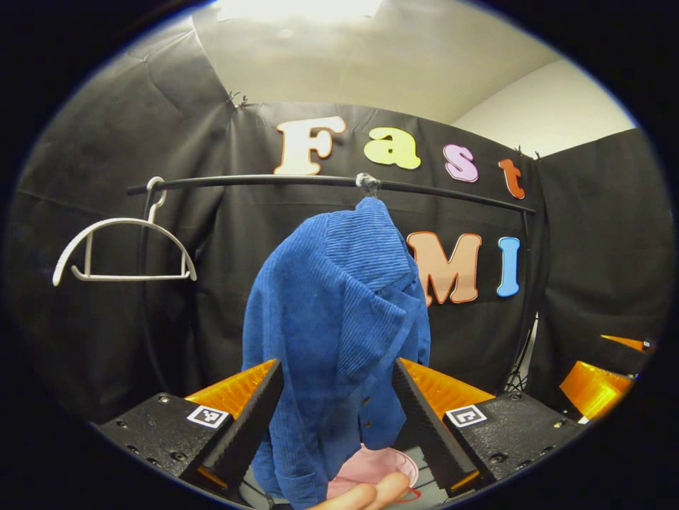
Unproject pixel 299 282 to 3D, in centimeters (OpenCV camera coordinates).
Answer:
(-3.7, 2.9, 20.7)

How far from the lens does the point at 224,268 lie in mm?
651

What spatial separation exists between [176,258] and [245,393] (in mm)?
530

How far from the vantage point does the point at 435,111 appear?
1653 mm

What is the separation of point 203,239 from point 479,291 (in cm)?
96.8

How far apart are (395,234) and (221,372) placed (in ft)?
2.399

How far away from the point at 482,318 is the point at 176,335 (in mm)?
1028

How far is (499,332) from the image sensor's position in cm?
68.8

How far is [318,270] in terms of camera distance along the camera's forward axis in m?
0.214

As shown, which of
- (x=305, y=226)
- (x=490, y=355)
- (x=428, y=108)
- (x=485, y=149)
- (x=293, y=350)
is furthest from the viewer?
(x=428, y=108)

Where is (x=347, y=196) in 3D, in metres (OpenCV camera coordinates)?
(0.027, -0.220, 0.727)

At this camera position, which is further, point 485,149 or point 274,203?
point 485,149

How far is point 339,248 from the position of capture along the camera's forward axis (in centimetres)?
22.5

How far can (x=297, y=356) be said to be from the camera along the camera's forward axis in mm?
198

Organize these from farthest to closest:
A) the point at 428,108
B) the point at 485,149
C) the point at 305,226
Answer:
1. the point at 428,108
2. the point at 485,149
3. the point at 305,226

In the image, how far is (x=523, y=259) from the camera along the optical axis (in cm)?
71.3

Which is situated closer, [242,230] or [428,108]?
[242,230]

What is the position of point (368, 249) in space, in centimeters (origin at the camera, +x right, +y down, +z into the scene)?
(2.9, -0.6, 22.4)

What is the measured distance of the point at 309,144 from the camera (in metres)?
0.728

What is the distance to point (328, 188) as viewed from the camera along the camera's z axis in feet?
2.392

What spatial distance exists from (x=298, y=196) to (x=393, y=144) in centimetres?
43.2

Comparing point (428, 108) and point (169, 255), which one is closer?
point (169, 255)

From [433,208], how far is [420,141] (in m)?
0.350
